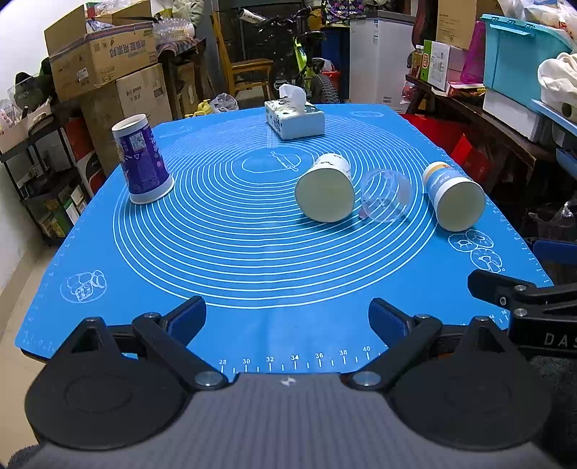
Input: Range to the surface at (173, 223)? Reply in plain English.
Output: Along the camera's viewing axis, the surface at (173, 223) is 33.3 cm out.
Input: What's the distance to the tissue box from the camera position? Reply in plain English.
Output: The distance between the lens and the tissue box is 47.5 cm.
Input: How far do you reckon the blue silicone mat seen at (234, 235) is from the surface at (440, 46)? Reply in plain English.
Output: The segment joining the blue silicone mat seen at (234, 235) and the surface at (440, 46) has a length of 114.6 cm.
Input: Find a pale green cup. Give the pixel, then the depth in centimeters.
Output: I don't see the pale green cup anywhere in the frame.
